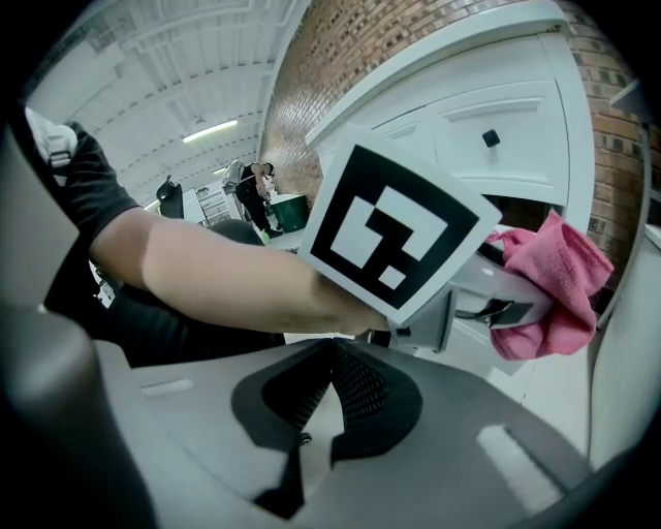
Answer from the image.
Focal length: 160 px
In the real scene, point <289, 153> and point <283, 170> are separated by 76.4cm, point to point.
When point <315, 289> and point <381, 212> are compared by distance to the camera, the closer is point <381, 212>.
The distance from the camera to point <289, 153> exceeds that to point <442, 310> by 227.3cm.
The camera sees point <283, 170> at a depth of 303.9cm.
